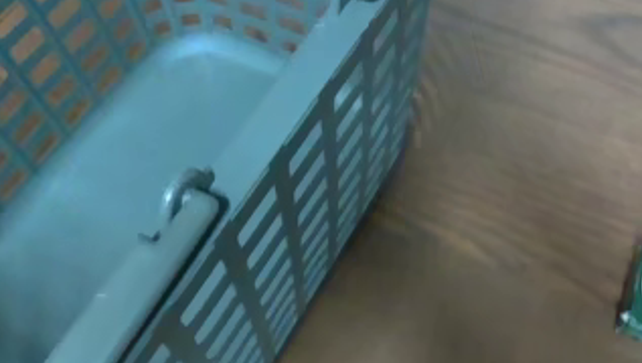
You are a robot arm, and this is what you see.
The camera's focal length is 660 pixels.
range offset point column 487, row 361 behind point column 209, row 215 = 9.2in.
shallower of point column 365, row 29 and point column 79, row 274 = Point column 365, row 29.
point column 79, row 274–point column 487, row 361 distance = 11.2in.
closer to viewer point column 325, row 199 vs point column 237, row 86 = Point column 325, row 199.
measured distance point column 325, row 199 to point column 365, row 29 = 4.8in.
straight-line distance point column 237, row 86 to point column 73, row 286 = 7.9in.
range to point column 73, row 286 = 18.1in.
